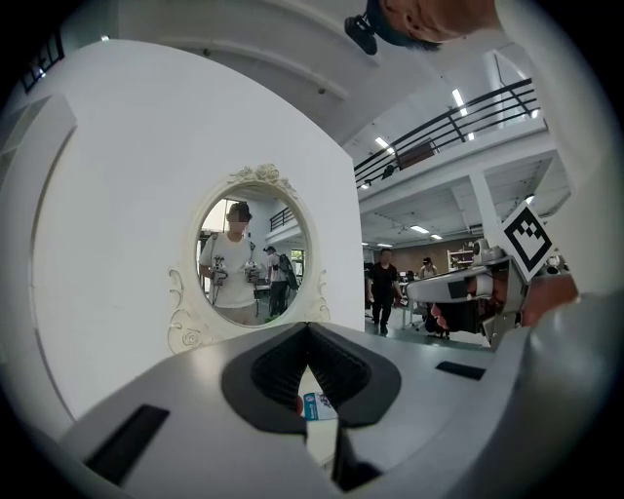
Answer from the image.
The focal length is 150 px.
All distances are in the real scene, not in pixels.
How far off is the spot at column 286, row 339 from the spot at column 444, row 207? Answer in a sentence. The straight-line distance between the spot at column 444, row 207 and the spot at column 286, row 339 is 171.3 inches.
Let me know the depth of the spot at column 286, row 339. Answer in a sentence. The distance from the camera to the spot at column 286, row 339 is 3.1 inches.
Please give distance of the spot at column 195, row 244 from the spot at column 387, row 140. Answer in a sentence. The spot at column 387, row 140 lies at a distance from the spot at column 195, row 244 of about 248.4 inches.
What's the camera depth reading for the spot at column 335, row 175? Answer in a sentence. From where the picture was taken, the spot at column 335, row 175 is about 35.0 inches away.
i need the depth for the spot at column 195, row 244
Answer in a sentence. From where the picture was taken, the spot at column 195, row 244 is about 16.0 inches away.
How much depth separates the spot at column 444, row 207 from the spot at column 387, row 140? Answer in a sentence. The range offset of the spot at column 387, row 140 beyond the spot at column 444, row 207 is 58.3 inches.
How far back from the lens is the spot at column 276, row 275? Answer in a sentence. The distance between the lens and the spot at column 276, row 275 is 23.6 inches.
